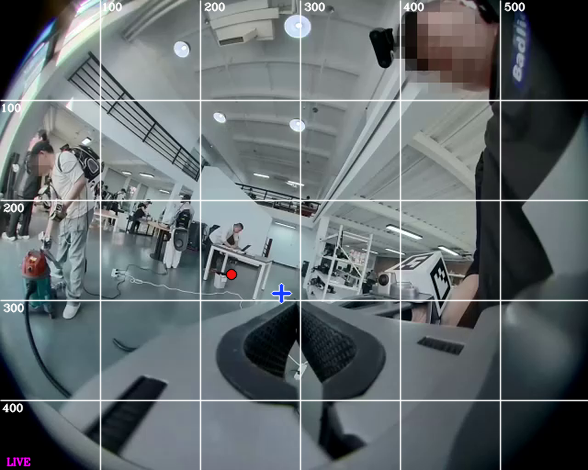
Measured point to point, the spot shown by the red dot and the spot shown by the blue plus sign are 1.37 metres apart.
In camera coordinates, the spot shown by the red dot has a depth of 3.33 metres.
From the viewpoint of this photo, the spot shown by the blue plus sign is 3.10 metres away.
